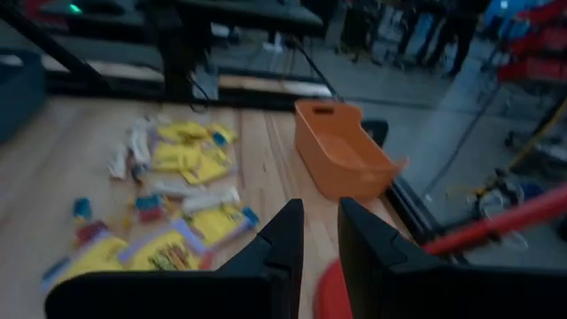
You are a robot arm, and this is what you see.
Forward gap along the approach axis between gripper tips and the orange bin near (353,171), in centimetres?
28.3 cm.
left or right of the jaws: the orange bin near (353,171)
Right.
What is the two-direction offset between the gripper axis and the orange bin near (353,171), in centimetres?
Right: 8.4 cm, down: 10.2 cm.
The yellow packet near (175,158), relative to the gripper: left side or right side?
Left.
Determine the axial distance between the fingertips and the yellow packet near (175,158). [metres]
0.326 m.
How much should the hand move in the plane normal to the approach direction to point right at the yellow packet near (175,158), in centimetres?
Left: 18.4 cm, down: 9.8 cm.
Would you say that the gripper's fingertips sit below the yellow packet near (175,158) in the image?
Yes.
